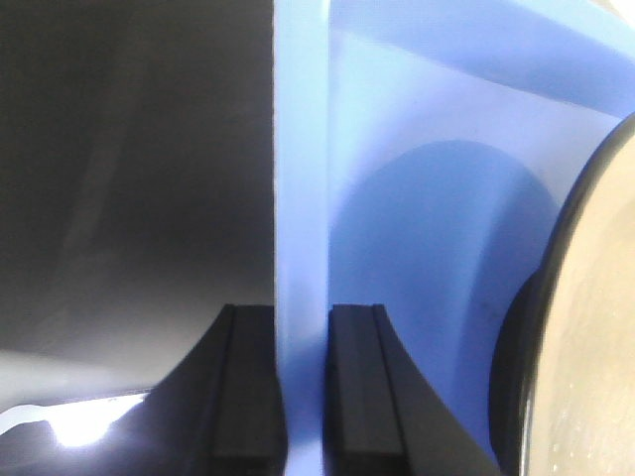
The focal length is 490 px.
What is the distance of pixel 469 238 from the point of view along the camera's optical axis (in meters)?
0.178

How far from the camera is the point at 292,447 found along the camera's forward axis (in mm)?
93

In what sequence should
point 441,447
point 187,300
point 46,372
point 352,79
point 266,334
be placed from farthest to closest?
point 187,300 > point 46,372 > point 352,79 > point 266,334 > point 441,447

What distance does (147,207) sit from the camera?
0.367 m

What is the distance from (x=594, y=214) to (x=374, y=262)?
0.067 metres

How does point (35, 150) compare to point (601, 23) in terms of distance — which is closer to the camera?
point (601, 23)

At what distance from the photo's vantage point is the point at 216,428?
68 mm

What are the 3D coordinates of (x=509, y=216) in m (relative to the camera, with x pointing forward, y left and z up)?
(0.185, -0.076, 0.001)

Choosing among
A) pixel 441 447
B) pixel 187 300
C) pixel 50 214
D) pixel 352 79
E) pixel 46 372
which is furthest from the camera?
pixel 187 300

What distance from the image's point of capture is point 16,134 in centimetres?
33.4

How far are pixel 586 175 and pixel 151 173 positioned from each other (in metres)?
0.290

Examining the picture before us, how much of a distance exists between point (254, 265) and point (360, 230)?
0.222m

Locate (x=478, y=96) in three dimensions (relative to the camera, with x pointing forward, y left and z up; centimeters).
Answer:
(17.7, -6.2, 4.4)

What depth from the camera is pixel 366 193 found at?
0.525 ft

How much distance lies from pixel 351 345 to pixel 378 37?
0.098m

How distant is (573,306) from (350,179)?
0.276ft

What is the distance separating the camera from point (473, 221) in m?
0.178

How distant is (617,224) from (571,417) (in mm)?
66

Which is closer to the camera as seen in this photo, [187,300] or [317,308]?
[317,308]

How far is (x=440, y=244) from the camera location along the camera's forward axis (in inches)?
6.86

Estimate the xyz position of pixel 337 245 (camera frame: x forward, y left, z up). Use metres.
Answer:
(0.156, -0.010, -0.009)

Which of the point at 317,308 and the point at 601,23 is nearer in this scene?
the point at 317,308

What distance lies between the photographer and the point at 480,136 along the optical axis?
17.9cm
